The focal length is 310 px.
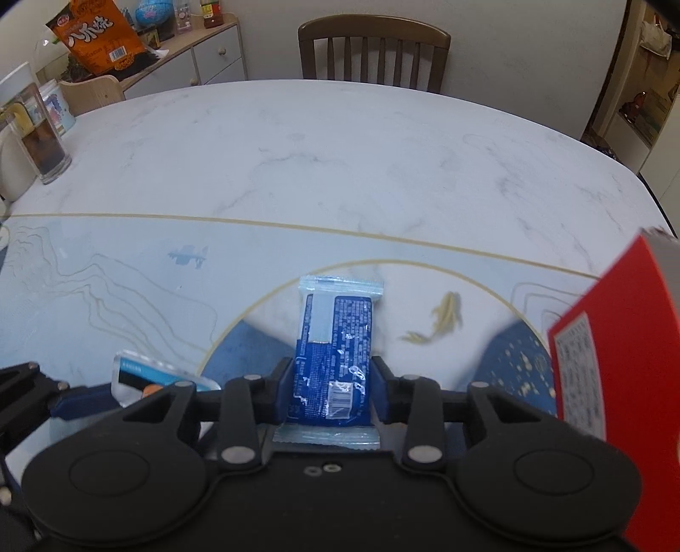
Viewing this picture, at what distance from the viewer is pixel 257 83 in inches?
15.83

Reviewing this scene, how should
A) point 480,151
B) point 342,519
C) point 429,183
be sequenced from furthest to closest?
1. point 480,151
2. point 429,183
3. point 342,519

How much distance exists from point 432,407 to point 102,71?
0.796m

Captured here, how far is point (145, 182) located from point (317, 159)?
185mm

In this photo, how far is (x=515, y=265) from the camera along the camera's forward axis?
218 millimetres

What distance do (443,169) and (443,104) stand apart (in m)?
0.164

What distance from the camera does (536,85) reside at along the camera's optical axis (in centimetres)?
73.3

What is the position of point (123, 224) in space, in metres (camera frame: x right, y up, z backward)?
(-0.200, 0.063, -0.250)

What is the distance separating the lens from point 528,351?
18.1 cm

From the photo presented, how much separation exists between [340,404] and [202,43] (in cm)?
95.9

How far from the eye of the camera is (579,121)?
77.2cm

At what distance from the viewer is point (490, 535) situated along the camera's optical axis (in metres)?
0.033

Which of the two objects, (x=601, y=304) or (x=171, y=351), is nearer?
(x=601, y=304)

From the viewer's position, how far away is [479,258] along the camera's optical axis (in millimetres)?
222

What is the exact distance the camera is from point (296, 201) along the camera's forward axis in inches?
10.00

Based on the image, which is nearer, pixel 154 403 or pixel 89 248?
pixel 154 403

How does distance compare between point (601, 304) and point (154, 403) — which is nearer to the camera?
point (154, 403)

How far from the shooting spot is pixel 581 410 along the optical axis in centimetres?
13.3

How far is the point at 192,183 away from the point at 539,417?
1.033 ft

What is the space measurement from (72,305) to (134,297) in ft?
0.236

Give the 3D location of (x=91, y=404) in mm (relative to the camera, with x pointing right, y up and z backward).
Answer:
(-138, -66, -133)

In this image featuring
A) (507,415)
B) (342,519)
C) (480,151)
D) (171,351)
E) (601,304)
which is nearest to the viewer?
(342,519)

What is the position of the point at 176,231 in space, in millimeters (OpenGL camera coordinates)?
(-132, 49, -241)
